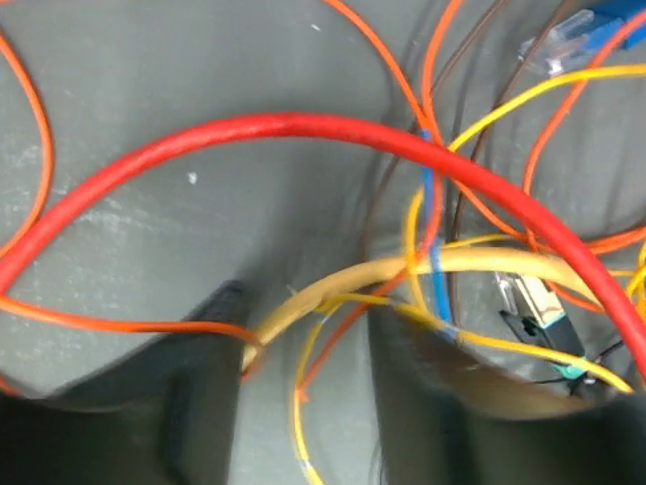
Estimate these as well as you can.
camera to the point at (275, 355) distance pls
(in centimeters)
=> approximately 16 centimeters
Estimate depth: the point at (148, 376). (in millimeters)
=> approximately 81 millimeters
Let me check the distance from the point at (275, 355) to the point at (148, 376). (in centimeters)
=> approximately 8 centimeters
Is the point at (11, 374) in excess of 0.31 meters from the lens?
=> nope
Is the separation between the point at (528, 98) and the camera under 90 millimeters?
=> nope
